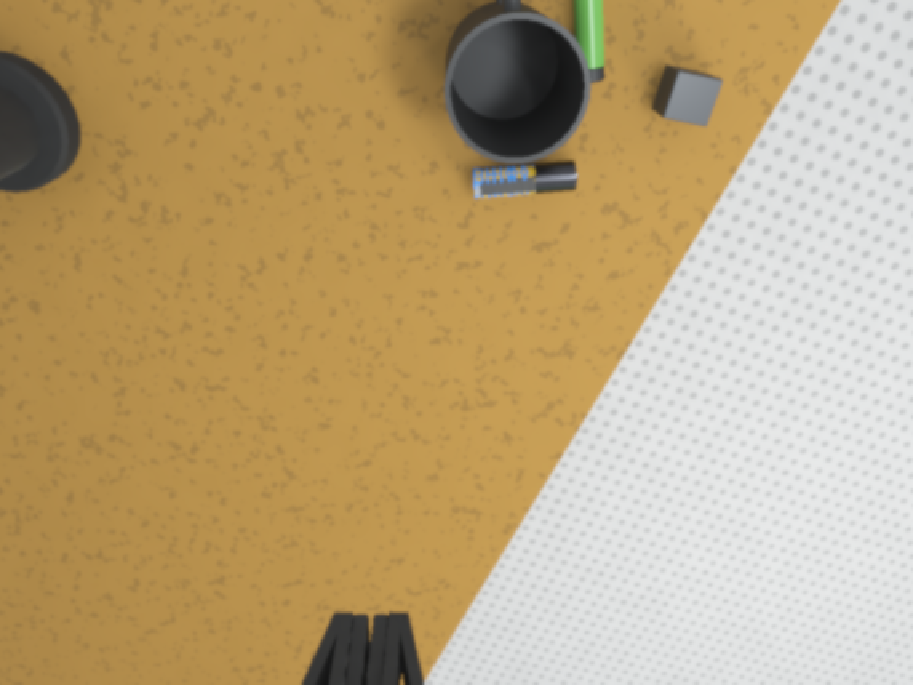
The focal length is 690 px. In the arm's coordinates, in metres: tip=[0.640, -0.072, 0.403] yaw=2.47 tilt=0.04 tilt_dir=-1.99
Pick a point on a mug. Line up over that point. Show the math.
Mug: pixel (514, 72)
Spot straight below the gripper: (431, 111)
Error right in the picture ≈ 0.054 m
Error up in the picture ≈ 0.027 m
Picture right, in the arm's axes = (cos(yaw), sin(yaw)) = (cos(2.47), sin(2.47)) = (-0.783, 0.622)
Picture up, in the arm's axes = (-sin(yaw), cos(yaw)) = (-0.622, -0.783)
Move = error right · picture right + error up · picture up = 0.054 · (-0.783, 0.622) + 0.027 · (-0.622, -0.783) = (-0.059, 0.012) m
Goal = tip + move = (0.640, -0.072) + (-0.059, 0.012) = (0.581, -0.060) m
Distance to move = √((-0.059)² + 0.012²) = 0.060 m
Lined up already (within 0.02 m)? 0.060 ≥ 0.02, so no
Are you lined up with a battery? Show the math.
Battery: pixel (525, 178)
Spot straight below the gripper: (431, 111)
Error right in the picture ≈ 0.064 m
Error up in the picture ≈ -0.039 m
Picture right, in the arm's axes = (cos(yaw), sin(yaw)) = (cos(2.47), sin(2.47)) = (-0.783, 0.622)
Picture up, in the arm's axes = (-sin(yaw), cos(yaw)) = (-0.622, -0.783)
Move = error right · picture right + error up · picture up = 0.064 · (-0.783, 0.622) + (-0.039) · (-0.622, -0.783) = (-0.026, 0.070) m
Goal = tip + move = (0.640, -0.072) + (-0.026, 0.070) = (0.614, -0.002) m
Distance to move = √((-0.026)² + 0.070²) = 0.075 m
Lined up (within 0.02 m)? 0.075 ≥ 0.02, so no
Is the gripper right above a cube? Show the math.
Cube: pixel (686, 95)
Spot straight below the gripper: (431, 111)
Error right in the picture ≈ 0.160 m
Error up in the picture ≈ 0.019 m
Picture right, in the arm's axes = (cos(yaw), sin(yaw)) = (cos(2.47), sin(2.47)) = (-0.783, 0.622)
Picture up, in the arm's axes = (-sin(yaw), cos(yaw)) = (-0.622, -0.783)
Move = error right · picture right + error up · picture up = 0.160 · (-0.783, 0.622) + 0.019 · (-0.622, -0.783) = (-0.137, 0.085) m
Goal = tip + move = (0.640, -0.072) + (-0.137, 0.085) = (0.503, 0.013) m
Distance to move = √((-0.137)² + 0.085²) = 0.161 m
Lined up (within 0.02 m)? 0.161 ≥ 0.02, so no
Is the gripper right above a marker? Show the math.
Marker: pixel (589, 7)
Spot straight below the gripper: (431, 111)
Error right in the picture ≈ 0.097 m
Error up in the picture ≈ 0.068 m
Picture right, in the arm's axes = (cos(yaw), sin(yaw)) = (cos(2.47), sin(2.47)) = (-0.783, 0.622)
Picture up, in the arm's axes = (-sin(yaw), cos(yaw)) = (-0.622, -0.783)
Move = error right · picture right + error up · picture up = 0.097 · (-0.783, 0.622) + 0.068 · (-0.622, -0.783) = (-0.118, 0.007) m
Goal = tip + move = (0.640, -0.072) + (-0.118, 0.007) = (0.522, -0.065) m
Distance to move = √((-0.118)² + 0.007²) = 0.118 m
Lined up (within 0.02 m)? 0.118 ≥ 0.02, so no
